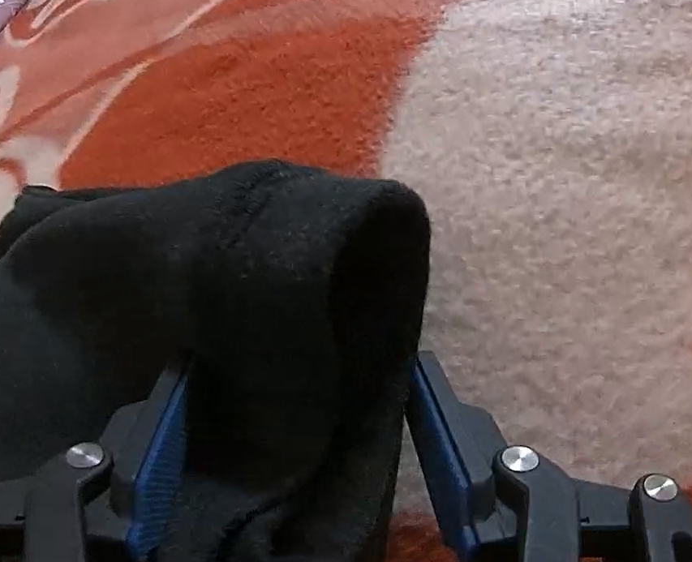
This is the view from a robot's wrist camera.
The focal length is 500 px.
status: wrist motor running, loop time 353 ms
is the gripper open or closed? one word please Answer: open
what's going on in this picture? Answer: a gripper with blue-lined jaws is around part of a piece of black fabric lying on a fuzzy orange and pale patterned blanket.
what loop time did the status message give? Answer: the loop time was 353 ms.
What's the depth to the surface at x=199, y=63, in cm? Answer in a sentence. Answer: I'd say 31 centimetres.
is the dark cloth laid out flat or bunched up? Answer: bunched up
